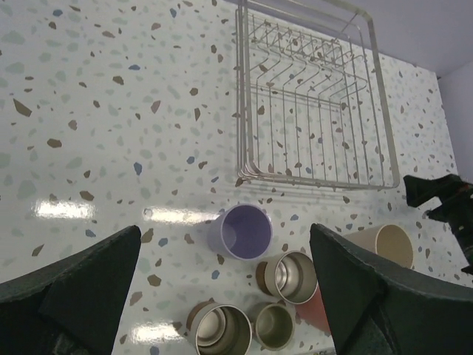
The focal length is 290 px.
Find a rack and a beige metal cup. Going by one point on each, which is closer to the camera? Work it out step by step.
Rack: pixel (314, 122), depth ~ 63.6 cm
Beige metal cup: pixel (219, 328), depth ~ 44.2 cm
Comparison: 44.2 < 63.6
Answer: beige metal cup
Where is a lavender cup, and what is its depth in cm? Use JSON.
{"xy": [240, 234], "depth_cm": 48.3}
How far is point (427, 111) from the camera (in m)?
0.82
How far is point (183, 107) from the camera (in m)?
0.52
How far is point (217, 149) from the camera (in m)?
0.53
